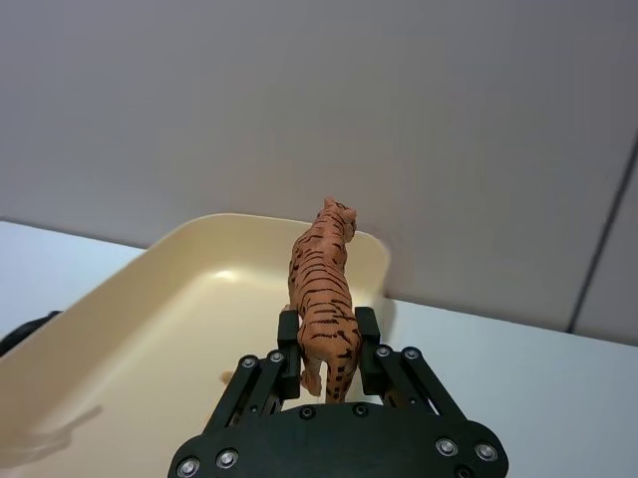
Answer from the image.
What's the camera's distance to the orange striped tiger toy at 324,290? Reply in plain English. The camera sees the orange striped tiger toy at 324,290 at a depth of 16.6 cm.
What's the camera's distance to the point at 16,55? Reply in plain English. The camera sees the point at 16,55 at a depth of 46.5 cm.
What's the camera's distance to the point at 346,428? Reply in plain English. The camera sees the point at 346,428 at a depth of 10.8 cm.
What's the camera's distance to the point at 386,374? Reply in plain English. The camera sees the point at 386,374 at a depth of 14.4 cm.
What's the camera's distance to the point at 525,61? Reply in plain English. The camera sees the point at 525,61 at a depth of 29.4 cm.
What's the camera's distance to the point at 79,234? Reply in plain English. The camera sees the point at 79,234 at a depth of 62.2 cm.
